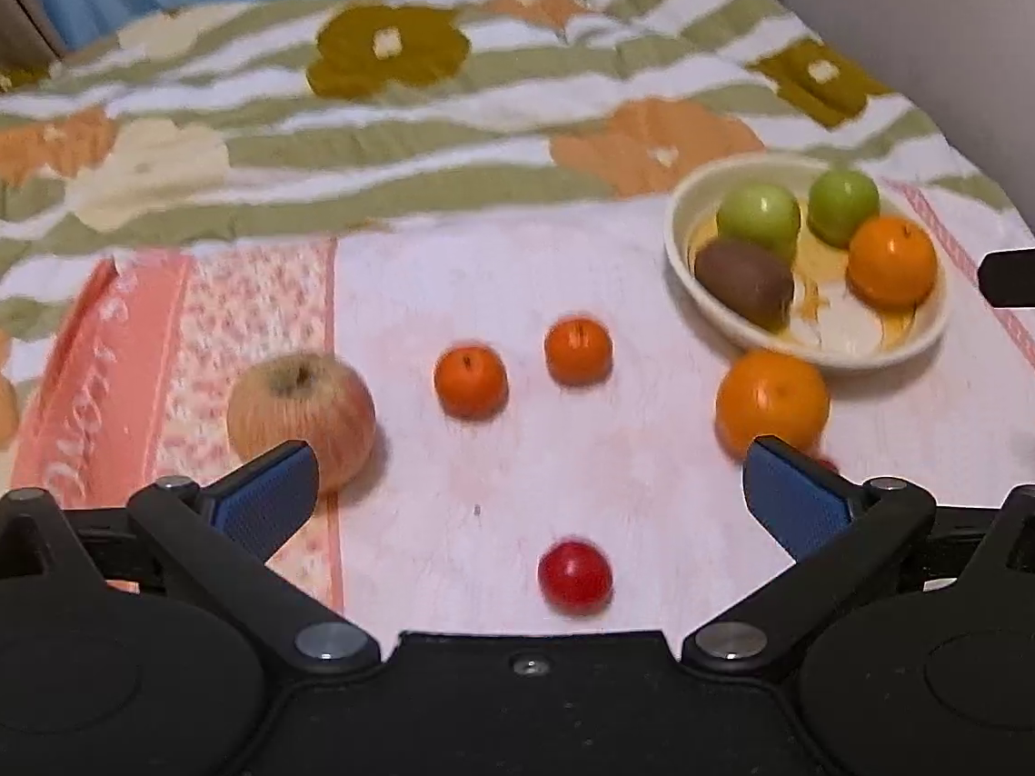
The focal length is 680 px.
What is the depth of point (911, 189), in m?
0.495
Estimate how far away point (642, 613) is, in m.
0.276
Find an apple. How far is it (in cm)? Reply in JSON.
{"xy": [843, 200], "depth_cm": 42.3}
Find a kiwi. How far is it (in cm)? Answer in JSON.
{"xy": [748, 278], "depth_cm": 37.3}
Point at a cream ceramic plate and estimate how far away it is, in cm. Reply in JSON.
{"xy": [833, 332], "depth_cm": 38.7}
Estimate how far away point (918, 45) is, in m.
1.077
